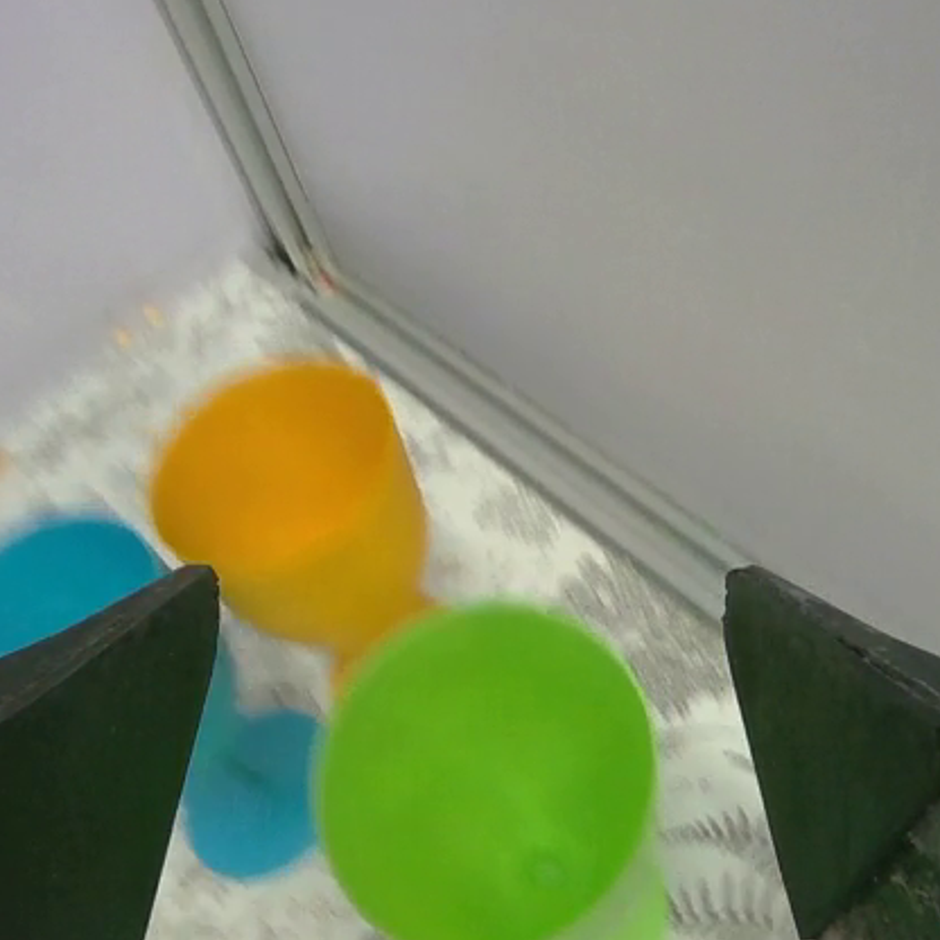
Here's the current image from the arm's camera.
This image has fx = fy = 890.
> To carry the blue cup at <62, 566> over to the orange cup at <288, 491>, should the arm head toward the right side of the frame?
Yes
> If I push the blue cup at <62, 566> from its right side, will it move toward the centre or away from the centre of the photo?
Away from the centre
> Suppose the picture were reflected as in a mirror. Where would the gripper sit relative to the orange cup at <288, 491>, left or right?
Left
